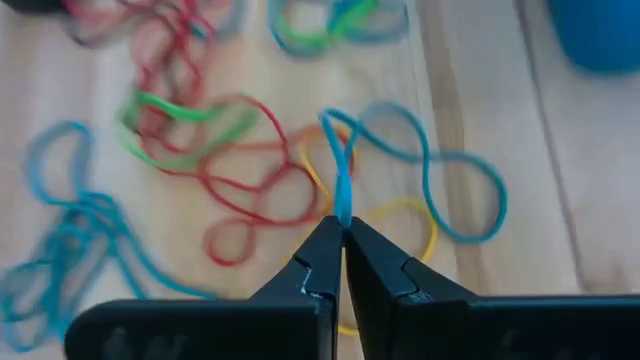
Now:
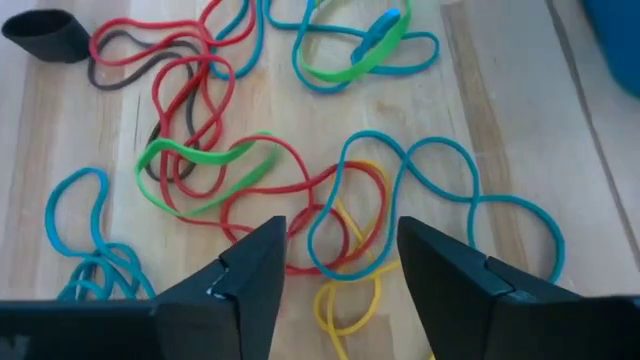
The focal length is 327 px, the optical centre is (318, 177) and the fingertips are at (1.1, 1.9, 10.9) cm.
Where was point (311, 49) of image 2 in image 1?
[290, 12]
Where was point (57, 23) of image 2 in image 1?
out of view
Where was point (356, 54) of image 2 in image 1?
[332, 18]
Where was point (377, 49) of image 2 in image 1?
[350, 13]
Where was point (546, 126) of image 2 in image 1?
[499, 93]
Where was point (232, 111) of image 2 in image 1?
[212, 70]
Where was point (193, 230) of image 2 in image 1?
[172, 180]
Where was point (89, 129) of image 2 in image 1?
[70, 83]
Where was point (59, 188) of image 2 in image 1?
[41, 140]
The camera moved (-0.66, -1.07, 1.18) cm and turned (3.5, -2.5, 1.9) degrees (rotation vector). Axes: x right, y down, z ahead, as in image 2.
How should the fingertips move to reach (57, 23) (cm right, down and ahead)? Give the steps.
Same point in image 1: out of view, so can't triangulate
Depth ≈ 19.5 cm
Right of the camera ≈ -15.8 cm
Down from the camera ≈ -9.3 cm
From the fingertips = (right, down, depth) − fingertips = (-15.8, -9.3, 19.5) − (1.1, 1.9, 10.9) = (-16.9, -11.2, 8.6) cm
Between the fingers? no
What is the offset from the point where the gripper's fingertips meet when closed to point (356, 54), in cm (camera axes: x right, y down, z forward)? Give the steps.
Same point in image 1: (332, 18)
Lens distortion: small
Without the rotation = (332, 18) rotated by (-3.5, 2.5, -1.9) degrees = (341, 41)
Shift in x = 341 − 356 = -15 px
Pixels from centre = 341 − 318 = 23 px
Depth = (focal length × move right − pixels from centre × move ahead) ÷ shift = (327 × (-0.66) − 23 × 1.18) ÷ (-15) = (-215.82 − 27.14) ÷ (-15) = -242.96 ÷ (-15) = 16.2 cm
Right of the camera = (x − centre x) × depth ÷ focal length = (356 − 318) × 16.2 ÷ 327 = 1.9 cm
Down from the camera = (y − centre y) × depth ÷ focal length = (54 − 177) × 16.2 ÷ 327 = -6.1 cm
From the fingertips = (right, down, depth) − fingertips = (1.9, -6.1, 16.2) − (1.1, 1.9, 10.9) = (0.8, -8.0, 5.3) cm
Between the fingers? no
